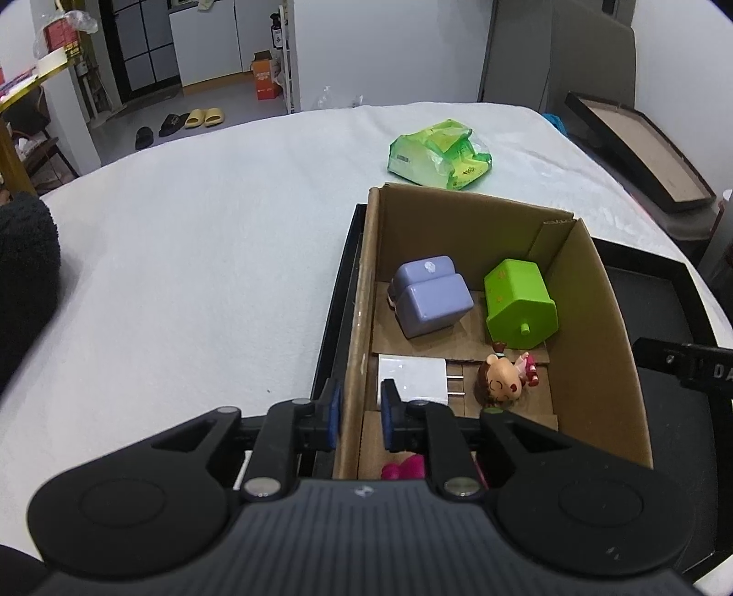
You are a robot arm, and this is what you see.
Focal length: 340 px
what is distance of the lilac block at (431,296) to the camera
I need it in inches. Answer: 8.4
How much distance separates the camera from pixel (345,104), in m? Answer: 1.304
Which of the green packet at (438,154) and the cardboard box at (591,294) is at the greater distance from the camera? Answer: green packet
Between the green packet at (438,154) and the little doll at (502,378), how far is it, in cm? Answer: 26.6
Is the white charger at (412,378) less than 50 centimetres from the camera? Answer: yes
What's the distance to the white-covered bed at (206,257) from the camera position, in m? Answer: 0.312
